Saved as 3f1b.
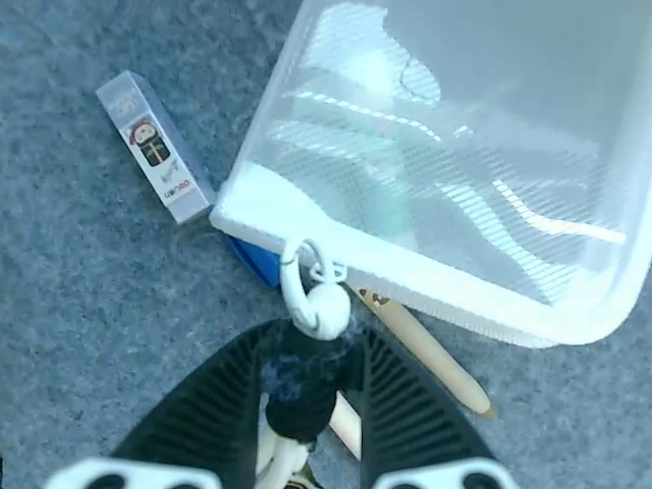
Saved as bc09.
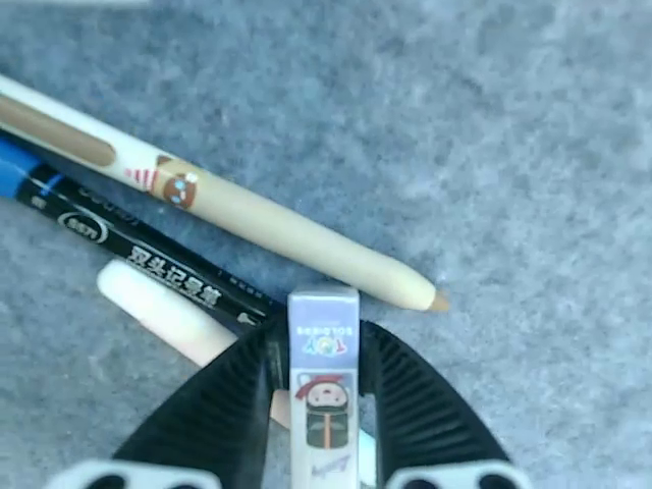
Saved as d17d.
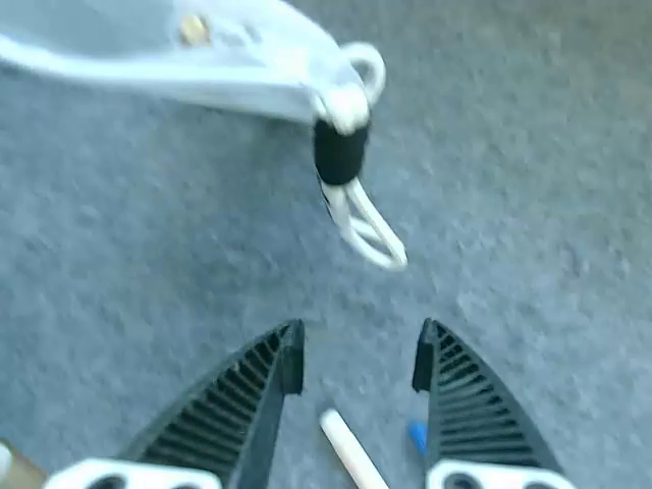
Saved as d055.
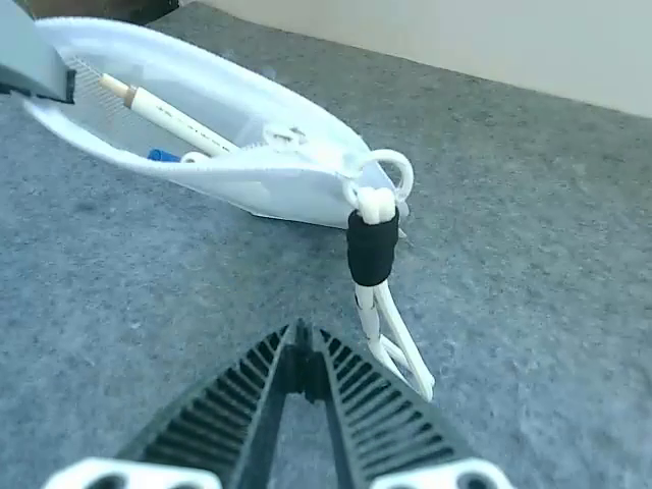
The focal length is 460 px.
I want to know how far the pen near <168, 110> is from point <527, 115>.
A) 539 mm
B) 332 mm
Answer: B
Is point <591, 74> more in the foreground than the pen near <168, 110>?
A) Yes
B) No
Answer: B
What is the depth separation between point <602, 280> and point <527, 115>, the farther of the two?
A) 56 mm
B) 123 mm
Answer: B
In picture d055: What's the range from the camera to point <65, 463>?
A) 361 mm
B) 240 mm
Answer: B
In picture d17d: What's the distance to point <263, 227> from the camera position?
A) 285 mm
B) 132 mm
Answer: A
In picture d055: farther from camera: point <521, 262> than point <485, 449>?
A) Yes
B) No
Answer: A
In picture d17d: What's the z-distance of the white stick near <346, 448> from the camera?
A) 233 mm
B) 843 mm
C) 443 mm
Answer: A
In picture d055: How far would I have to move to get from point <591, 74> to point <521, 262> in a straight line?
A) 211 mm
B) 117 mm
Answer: A
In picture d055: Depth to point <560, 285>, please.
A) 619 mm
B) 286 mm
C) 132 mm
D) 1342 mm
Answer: B
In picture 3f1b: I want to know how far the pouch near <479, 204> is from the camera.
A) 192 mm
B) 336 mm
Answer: A
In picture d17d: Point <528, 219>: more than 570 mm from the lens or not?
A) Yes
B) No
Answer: B
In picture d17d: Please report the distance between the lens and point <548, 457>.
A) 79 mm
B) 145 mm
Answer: A
